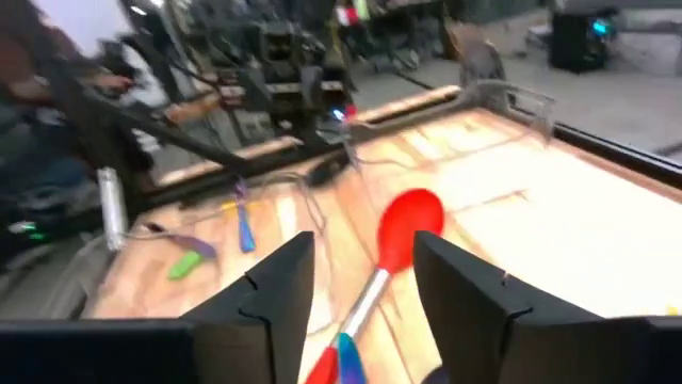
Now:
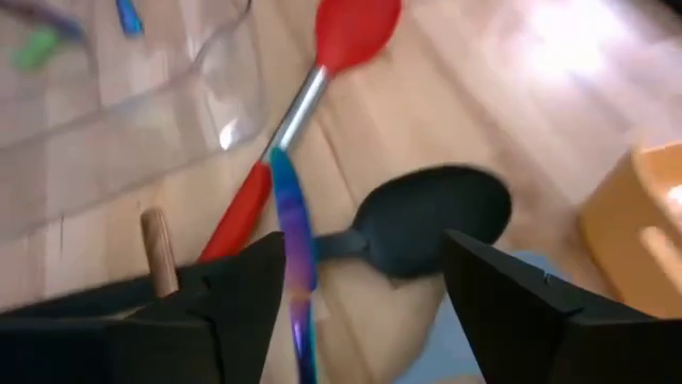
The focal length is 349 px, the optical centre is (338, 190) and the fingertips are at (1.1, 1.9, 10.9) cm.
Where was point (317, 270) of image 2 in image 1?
out of view
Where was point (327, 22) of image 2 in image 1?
[387, 233]
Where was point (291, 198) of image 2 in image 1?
[353, 374]
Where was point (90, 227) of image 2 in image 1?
out of view
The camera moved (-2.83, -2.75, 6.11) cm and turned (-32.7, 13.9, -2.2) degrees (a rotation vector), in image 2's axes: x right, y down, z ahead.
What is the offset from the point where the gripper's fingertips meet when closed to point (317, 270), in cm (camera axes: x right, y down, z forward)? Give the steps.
Match in image 1: out of view, so can't triangulate
Estimated depth ~ 23.0 cm
Right of the camera = (x - centre x) * depth / focal length = (317 - 338) * 23.0 / 349 = -1.4 cm
Down from the camera = (y - centre y) * depth / focal length = (270 - 190) * 23.0 / 349 = 5.3 cm
Offset = (right, down, depth) - fingertips = (-1.4, 5.3, 23.0) - (1.1, 1.9, 10.9) = (-2.5, 3.4, 12.1) cm
Is that point where the fingertips would close? no
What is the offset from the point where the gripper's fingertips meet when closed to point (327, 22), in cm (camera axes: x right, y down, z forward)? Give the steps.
Match in image 1: (387, 233)
Lens distortion: small
Corrected for the turn = (387, 233) rotated by (32.7, -13.9, 2.2) degrees = (302, 22)
Parallax in x = 302 - 327 = -25 px
Pixels from centre = 302 - 338 = -36 px
Depth = (focal length * move right - pixels from centre * move ahead) / parallax = (349 * (-2.83) - (-36) * 6.11) / (-25) = (-987.67 - (-219.96)) / (-25) = -767.71 / (-25) = 30.7 cm
Right of the camera = (x - centre x) * depth / focal length = (327 - 338) * 30.7 / 349 = -1.0 cm
Down from the camera = (y - centre y) * depth / focal length = (22 - 190) * 30.7 / 349 = -14.8 cm
Offset = (right, down, depth) - fingertips = (-1.0, -14.8, 30.7) - (1.1, 1.9, 10.9) = (-2.1, -16.7, 19.8) cm
Is that point where the fingertips would close? no
